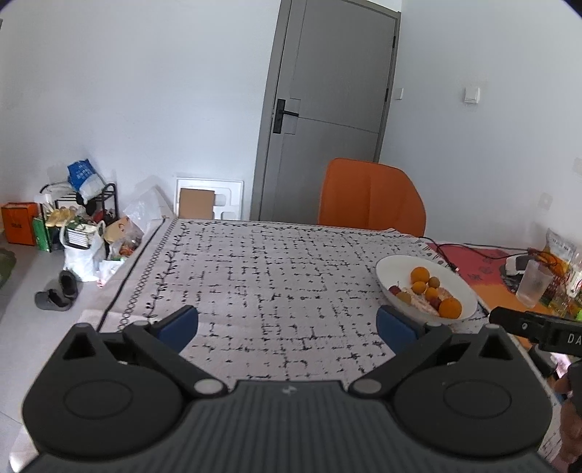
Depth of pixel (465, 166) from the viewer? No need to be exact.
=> 1.06 m
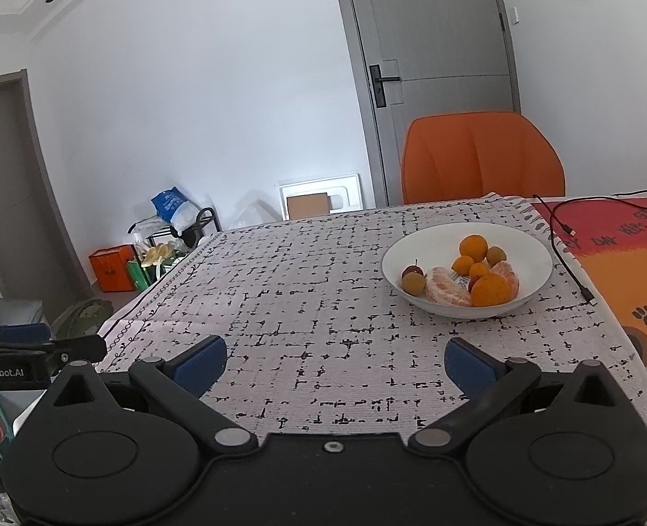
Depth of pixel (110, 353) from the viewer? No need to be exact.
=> 0.39 m
